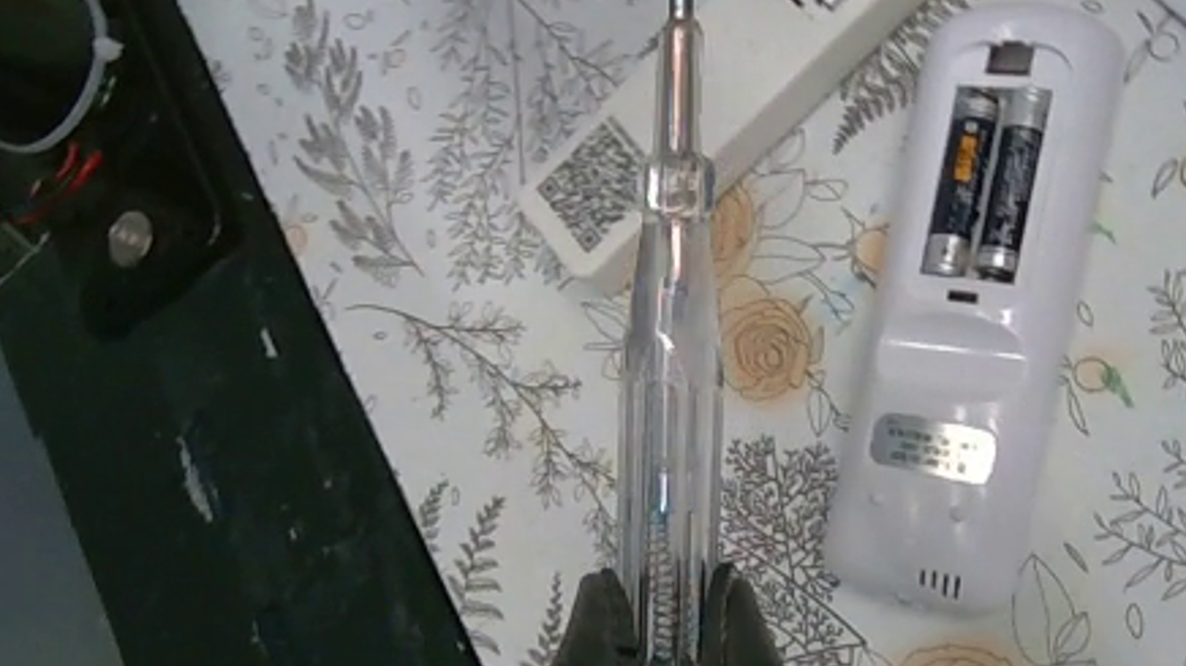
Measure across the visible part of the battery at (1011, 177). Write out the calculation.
Physical size: about 4.5 cm
Edges: (992, 279), (1030, 87)
Apparent size = sqrt((1030 - 992)^2 + (279 - 87)^2) = 196 px
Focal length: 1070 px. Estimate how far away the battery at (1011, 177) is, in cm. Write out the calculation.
Distance from the camera = focal length * physical size / apparent size = 1070 * 4.5 / 196 = 24.6 cm
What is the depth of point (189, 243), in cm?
35.8
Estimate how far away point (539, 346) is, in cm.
30.6
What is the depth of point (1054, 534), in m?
0.248
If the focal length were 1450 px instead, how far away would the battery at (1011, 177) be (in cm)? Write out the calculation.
Distance from the camera = focal length * physical size / apparent size = 1450 * 4.5 / 196 = 33.3 cm
